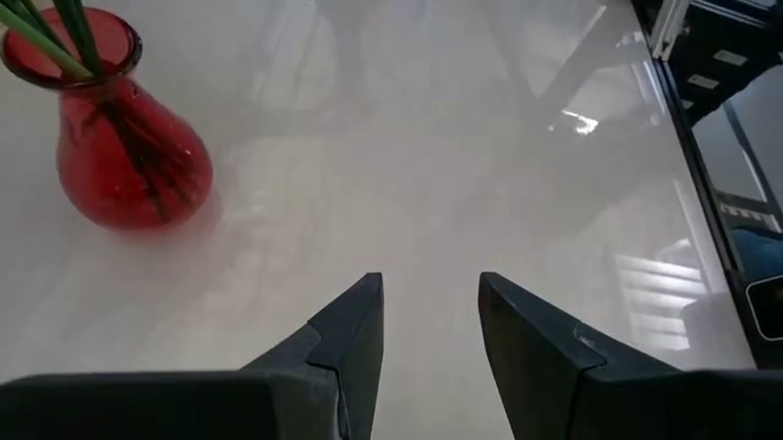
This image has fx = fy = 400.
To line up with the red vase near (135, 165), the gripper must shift left.
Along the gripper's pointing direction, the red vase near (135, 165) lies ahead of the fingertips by 8.2cm.
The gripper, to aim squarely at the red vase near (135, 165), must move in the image up.
